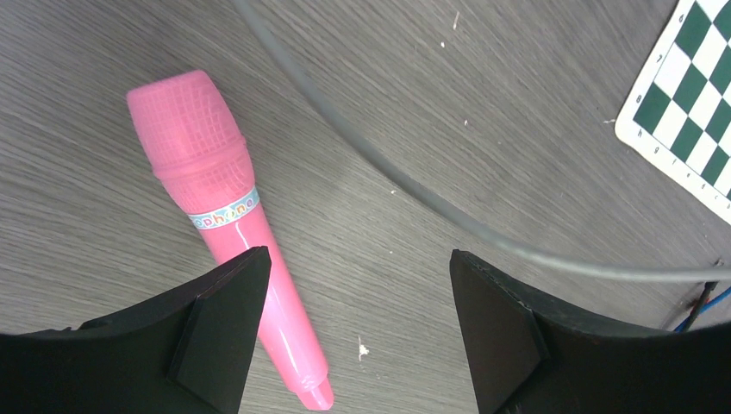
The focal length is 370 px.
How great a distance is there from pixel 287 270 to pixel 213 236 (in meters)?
0.05

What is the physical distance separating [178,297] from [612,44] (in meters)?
0.36

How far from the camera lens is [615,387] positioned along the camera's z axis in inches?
2.18

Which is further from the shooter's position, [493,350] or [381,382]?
[381,382]

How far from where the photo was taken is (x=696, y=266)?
0.46 meters

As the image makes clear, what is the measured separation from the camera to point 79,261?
0.20 metres

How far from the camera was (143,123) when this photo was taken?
15.7 centimetres

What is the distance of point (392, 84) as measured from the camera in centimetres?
23.7

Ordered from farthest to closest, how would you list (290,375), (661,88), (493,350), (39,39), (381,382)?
1. (661,88)
2. (381,382)
3. (290,375)
4. (39,39)
5. (493,350)

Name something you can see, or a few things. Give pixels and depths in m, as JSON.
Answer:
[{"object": "counter", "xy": [517, 129], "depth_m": 0.287}, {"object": "pink toy microphone", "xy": [216, 197], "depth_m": 0.174}]

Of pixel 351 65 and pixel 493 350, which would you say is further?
pixel 351 65

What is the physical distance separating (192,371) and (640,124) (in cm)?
40.7

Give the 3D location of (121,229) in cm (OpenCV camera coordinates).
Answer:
(-13.1, 1.2, 19.9)

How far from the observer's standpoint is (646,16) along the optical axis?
306 millimetres

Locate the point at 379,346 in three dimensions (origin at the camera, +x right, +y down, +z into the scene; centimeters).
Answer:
(1.1, 11.0, 29.5)

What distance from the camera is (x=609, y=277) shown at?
15.40 inches

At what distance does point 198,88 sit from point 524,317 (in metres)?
0.15

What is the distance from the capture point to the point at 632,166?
356mm
